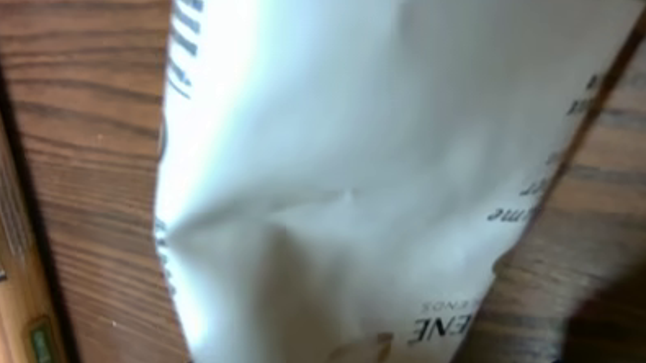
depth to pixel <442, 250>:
8 centimetres
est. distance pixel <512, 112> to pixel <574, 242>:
3 centimetres
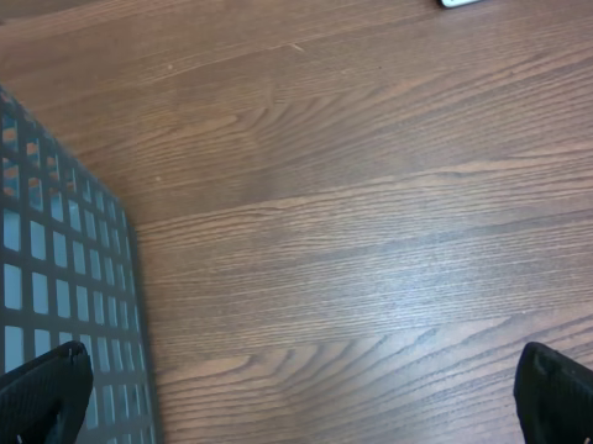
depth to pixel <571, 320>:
37 centimetres
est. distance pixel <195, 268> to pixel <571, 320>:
37 centimetres
